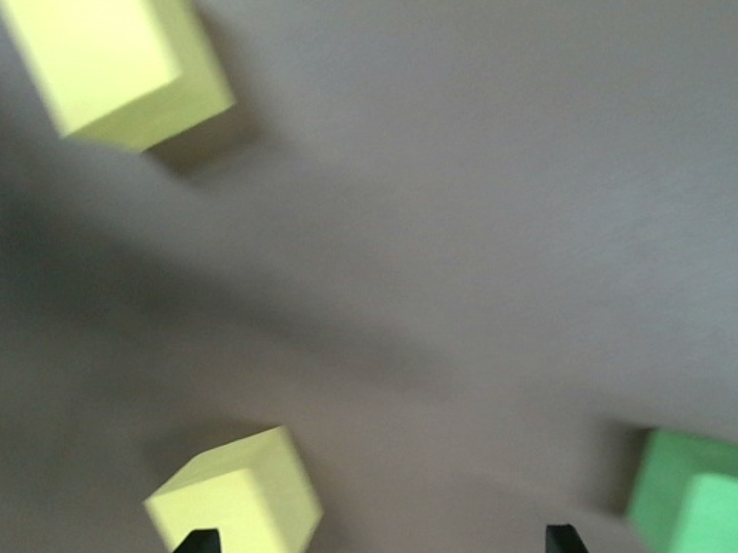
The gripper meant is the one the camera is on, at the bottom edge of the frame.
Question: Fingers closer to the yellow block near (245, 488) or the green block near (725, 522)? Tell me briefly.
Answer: The yellow block is closer.

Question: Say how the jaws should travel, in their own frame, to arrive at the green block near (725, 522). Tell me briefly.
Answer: Go 0.160 m right, 0.044 m down and 0.096 m forward.

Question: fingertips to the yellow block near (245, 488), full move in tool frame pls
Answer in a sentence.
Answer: It's 0.076 m left, 0.030 m down and 0.107 m forward in the gripper's frame.

